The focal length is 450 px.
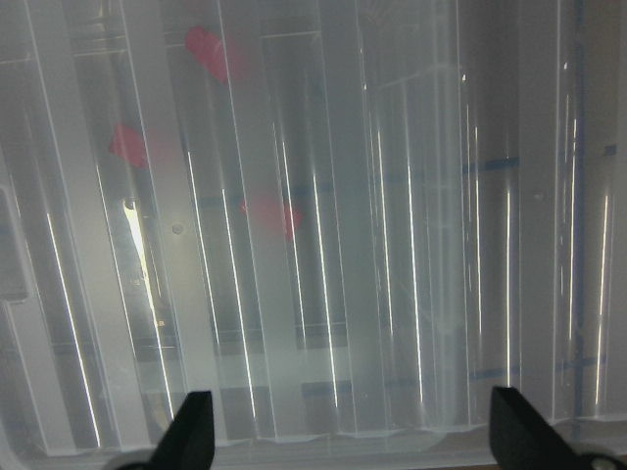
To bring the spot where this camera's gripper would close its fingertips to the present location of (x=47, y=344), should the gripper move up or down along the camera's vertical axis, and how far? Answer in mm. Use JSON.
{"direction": "down", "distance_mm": 25}

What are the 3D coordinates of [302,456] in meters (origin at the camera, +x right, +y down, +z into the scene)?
(-0.013, 0.173, 0.347)

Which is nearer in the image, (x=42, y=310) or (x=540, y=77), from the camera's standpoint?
(x=42, y=310)

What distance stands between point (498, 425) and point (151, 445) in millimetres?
311

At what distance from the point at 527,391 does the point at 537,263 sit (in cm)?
15.4

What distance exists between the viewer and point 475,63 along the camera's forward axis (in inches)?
17.79

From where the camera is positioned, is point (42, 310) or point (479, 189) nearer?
point (42, 310)

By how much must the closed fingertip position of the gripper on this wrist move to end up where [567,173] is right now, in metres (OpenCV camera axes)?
(0.249, -0.121, 0.314)

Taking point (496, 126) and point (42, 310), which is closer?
point (42, 310)

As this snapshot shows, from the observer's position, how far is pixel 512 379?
524 mm

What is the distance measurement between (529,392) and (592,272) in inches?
6.12

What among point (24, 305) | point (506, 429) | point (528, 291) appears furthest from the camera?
point (528, 291)

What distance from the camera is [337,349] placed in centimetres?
34.3

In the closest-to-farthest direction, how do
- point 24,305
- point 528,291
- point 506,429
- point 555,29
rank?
point 506,429 → point 24,305 → point 555,29 → point 528,291

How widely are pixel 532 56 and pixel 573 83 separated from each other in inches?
2.01

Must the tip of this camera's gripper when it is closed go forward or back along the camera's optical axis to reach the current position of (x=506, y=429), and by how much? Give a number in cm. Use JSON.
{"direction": "back", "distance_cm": 2.7}

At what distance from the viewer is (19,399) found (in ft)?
1.136

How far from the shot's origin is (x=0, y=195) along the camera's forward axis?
313mm

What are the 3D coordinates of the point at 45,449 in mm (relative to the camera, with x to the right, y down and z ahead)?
(-218, 174, 358)

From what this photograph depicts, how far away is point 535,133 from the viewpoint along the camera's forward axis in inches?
18.33

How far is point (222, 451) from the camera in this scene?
0.357 m

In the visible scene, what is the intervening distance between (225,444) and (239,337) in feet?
0.299

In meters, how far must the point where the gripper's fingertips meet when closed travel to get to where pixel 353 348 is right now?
0.185

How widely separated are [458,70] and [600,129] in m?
0.263

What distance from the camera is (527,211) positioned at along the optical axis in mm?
483

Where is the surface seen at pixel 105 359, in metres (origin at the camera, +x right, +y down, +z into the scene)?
(-0.164, 0.098, 0.346)

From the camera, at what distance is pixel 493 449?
0.472 feet
